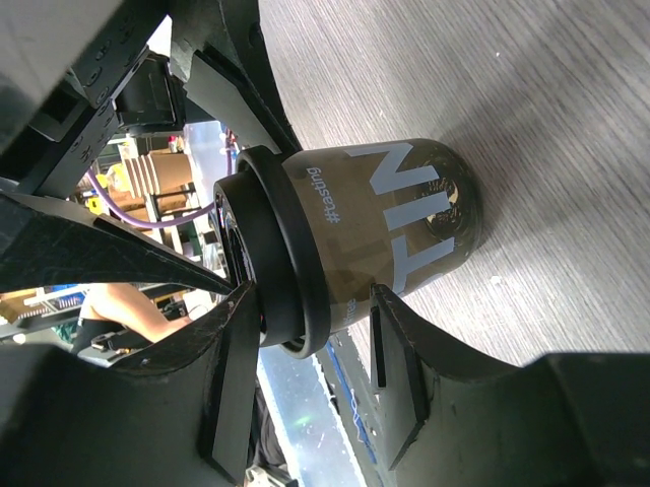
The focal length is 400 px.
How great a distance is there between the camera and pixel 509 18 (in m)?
0.146

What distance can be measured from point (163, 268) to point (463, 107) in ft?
0.468

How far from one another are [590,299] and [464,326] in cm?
7.5

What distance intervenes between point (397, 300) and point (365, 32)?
0.175 meters

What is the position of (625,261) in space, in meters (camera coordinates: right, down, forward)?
(0.099, 0.006, 0.130)

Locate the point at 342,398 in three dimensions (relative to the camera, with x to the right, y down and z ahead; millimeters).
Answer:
(17, 159, 405)

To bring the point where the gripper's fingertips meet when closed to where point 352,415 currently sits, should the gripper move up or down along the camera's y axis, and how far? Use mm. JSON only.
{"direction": "down", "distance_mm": 153}

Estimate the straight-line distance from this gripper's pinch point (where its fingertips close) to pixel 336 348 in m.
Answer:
0.258

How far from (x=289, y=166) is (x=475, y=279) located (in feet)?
0.359

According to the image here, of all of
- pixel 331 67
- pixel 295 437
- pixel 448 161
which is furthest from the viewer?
pixel 295 437

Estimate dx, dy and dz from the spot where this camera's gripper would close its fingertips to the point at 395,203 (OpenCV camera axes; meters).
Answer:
(0.029, -0.033, 0.002)

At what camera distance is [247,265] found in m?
0.150

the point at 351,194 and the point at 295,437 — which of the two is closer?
the point at 351,194

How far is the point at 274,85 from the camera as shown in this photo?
0.507 feet

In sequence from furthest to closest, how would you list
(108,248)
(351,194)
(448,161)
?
(448,161) > (351,194) > (108,248)

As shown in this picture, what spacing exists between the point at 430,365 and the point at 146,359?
52 mm

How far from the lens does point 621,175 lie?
12.5cm

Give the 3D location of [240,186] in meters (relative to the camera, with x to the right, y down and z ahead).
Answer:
(-0.031, -0.021, 0.143)

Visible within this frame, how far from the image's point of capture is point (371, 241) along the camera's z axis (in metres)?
0.143

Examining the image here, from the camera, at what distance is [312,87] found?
0.995 feet

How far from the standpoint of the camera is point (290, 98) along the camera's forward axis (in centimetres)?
34.5

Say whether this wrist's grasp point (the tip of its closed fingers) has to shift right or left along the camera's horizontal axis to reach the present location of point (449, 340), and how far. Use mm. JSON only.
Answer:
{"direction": "right", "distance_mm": 31}

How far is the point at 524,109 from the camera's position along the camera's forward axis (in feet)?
0.490

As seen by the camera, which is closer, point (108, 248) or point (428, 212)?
point (108, 248)

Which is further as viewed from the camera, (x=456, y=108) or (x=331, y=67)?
(x=331, y=67)

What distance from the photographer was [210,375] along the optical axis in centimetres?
7.6

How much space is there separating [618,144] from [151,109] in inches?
16.63
